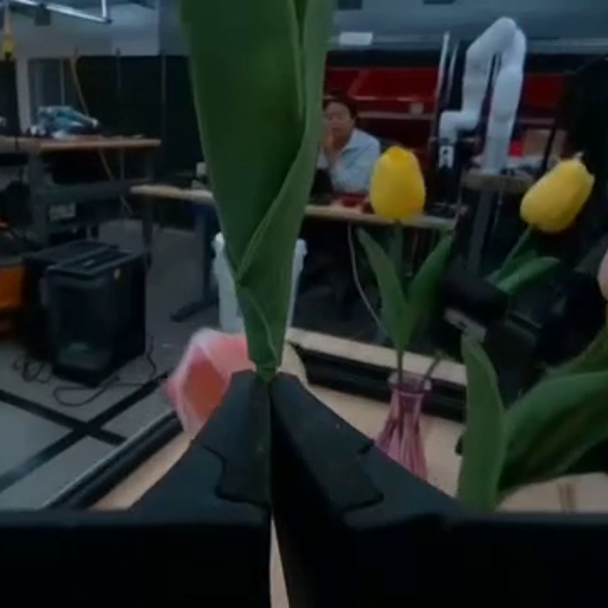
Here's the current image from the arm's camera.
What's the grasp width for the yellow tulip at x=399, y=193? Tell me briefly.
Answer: Maybe 32 mm.
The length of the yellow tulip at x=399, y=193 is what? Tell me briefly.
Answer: 46 mm end to end.
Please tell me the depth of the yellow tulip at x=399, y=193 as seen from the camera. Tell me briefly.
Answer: Somewhere near 355 mm.
